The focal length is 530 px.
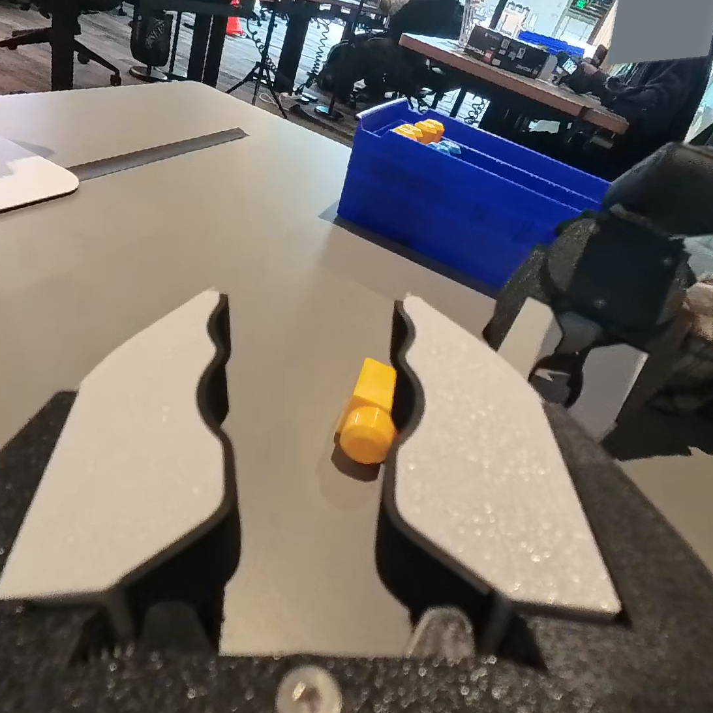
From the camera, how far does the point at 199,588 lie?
0.071m

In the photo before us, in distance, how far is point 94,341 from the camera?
0.287 m

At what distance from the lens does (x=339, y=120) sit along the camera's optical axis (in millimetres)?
4020

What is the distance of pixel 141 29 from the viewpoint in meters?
2.936

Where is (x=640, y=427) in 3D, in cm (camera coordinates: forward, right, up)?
(42.5, 21.4, -5.2)

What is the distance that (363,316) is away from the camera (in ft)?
1.362

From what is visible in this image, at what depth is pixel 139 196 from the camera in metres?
0.442

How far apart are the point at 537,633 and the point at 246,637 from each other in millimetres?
168

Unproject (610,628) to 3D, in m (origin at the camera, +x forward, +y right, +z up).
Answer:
(0.064, 0.029, -0.031)

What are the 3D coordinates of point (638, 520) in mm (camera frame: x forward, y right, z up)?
(77, 38, -22)

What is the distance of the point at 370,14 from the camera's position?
381.2 cm

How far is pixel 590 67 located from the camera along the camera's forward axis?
1984 millimetres

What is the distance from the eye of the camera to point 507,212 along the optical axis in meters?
0.498
